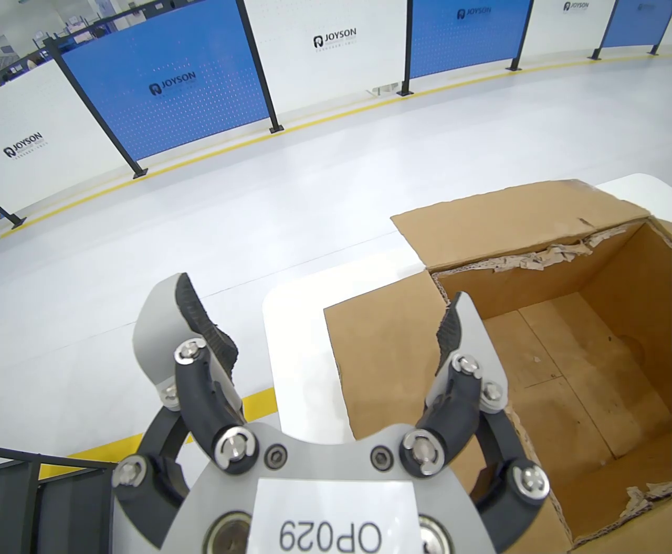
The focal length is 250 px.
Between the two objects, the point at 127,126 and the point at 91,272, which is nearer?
the point at 91,272

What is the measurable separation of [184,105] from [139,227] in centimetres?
120.6

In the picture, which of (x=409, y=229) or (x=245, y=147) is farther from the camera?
(x=245, y=147)

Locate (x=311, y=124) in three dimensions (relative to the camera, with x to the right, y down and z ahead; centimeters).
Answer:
(-14.6, -157.3, 245.9)

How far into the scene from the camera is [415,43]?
223.4 cm

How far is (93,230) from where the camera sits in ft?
6.232

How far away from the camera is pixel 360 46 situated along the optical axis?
85.60 inches

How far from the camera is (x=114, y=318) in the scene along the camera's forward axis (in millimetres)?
1335

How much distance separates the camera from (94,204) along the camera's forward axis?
2.164m

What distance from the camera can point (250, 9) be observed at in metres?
1.802

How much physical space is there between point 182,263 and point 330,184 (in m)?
1.116

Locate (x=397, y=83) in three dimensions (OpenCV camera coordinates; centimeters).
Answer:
(72.2, -204.0, 248.0)

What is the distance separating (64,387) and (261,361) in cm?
100.4

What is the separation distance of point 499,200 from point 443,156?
5.968 feet

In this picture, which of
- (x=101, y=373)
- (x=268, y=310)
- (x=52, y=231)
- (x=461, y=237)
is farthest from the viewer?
(x=52, y=231)

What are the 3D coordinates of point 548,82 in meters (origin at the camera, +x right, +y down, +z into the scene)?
(2.315, -2.093, 2.372)

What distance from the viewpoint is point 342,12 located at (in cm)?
195.7

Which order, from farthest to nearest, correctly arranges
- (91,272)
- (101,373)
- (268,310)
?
(91,272)
(101,373)
(268,310)

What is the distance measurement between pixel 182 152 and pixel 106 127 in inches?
24.79

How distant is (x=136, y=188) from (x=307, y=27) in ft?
6.680

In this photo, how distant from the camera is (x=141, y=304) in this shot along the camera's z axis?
1.364 metres

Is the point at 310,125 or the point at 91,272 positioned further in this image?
the point at 310,125

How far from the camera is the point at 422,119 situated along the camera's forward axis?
86.58 inches
